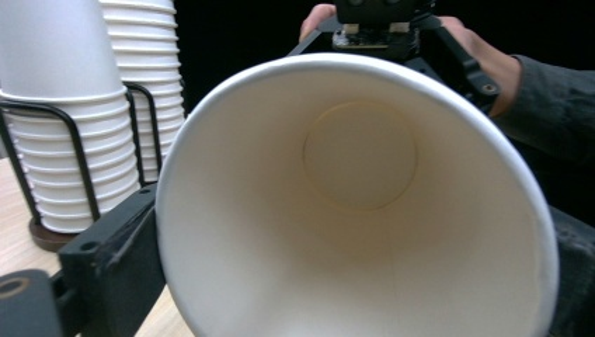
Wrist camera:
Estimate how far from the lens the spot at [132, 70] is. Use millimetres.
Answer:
Depth: 305 millimetres.
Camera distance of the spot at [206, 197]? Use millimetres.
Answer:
Somewhere near 79 millimetres.
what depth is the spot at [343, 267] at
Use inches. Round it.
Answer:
Somewhere near 4 inches.
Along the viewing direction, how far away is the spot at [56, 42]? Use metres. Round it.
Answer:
Around 0.22 metres.
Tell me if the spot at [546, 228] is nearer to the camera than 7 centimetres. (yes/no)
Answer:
yes
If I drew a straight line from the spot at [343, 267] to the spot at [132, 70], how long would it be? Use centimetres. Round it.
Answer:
Somewhere around 30 centimetres.
